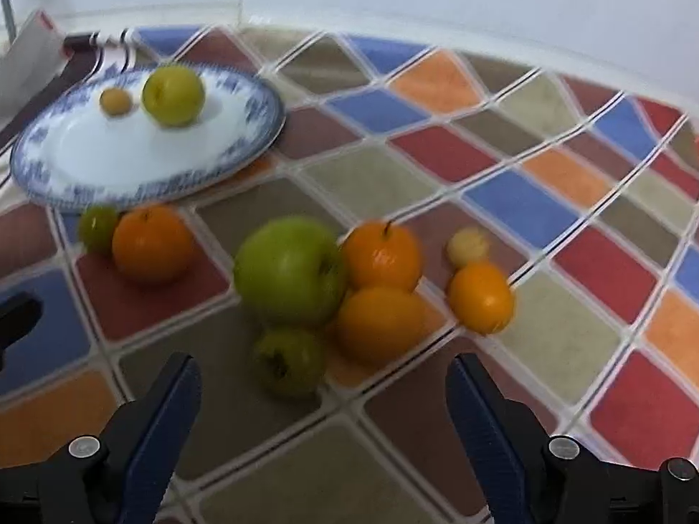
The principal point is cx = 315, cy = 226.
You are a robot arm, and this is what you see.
- With the camera at the origin and axes x right, y down, z forward, what are the coordinates of the big green apple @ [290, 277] in m?
= (-0.013, 0.016, 0.175)
